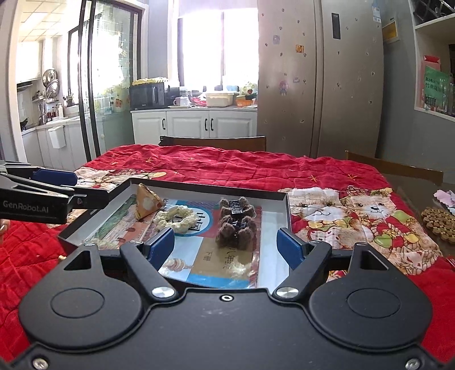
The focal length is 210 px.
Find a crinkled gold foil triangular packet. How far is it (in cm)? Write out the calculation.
Pixel: (147, 203)
Edges: (137, 186), (152, 213)
Apparent size = √((152 - 137)² + (213 - 186)²) = 31 px
True size ≈ 5.4 cm
Depth = focal length × true size / apparent size = 210 × 5.4 / 31 = 36.6 cm
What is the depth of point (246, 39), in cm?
189.8
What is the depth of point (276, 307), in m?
0.049
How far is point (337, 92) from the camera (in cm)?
120.5
